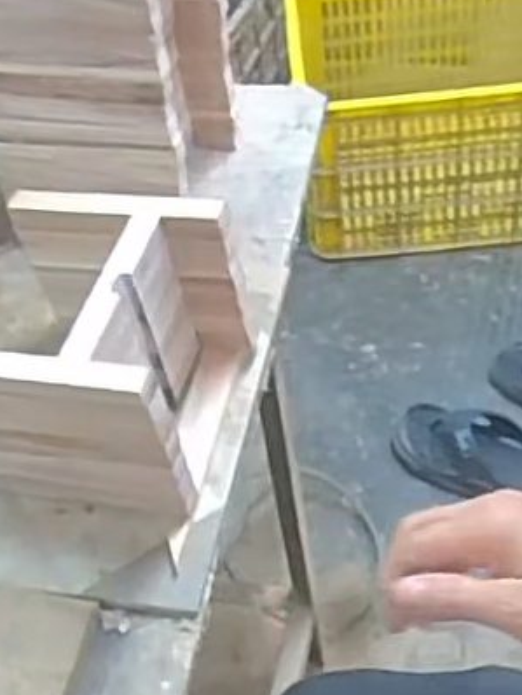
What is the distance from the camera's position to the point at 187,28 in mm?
887

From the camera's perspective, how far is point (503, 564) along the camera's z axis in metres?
0.514

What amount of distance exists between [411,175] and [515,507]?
1259 mm

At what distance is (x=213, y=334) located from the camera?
2.474ft

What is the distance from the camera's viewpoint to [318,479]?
1500 mm

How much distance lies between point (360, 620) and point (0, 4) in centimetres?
90.1

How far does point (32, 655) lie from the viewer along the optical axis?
0.617 metres

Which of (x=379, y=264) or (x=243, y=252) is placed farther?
(x=379, y=264)

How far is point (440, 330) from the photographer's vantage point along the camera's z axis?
5.577 ft

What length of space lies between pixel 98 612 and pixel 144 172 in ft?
1.127

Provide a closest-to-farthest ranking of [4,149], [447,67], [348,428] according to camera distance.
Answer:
[4,149] < [348,428] < [447,67]

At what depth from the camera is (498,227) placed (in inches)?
70.92

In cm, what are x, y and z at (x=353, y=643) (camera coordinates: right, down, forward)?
(11.8, 37.9, 133.8)

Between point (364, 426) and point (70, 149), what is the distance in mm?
883

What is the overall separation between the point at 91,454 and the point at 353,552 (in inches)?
32.99

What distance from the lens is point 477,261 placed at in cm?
177.7

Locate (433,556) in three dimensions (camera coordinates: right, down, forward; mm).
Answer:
(89, 107, 538)

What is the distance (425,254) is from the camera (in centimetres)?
182.1

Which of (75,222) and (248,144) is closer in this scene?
(75,222)

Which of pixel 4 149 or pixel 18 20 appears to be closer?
pixel 18 20

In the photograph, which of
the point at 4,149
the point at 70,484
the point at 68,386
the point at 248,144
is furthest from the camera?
the point at 248,144

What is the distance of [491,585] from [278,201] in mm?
469

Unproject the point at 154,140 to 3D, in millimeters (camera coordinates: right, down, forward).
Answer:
(-78, -152, 791)
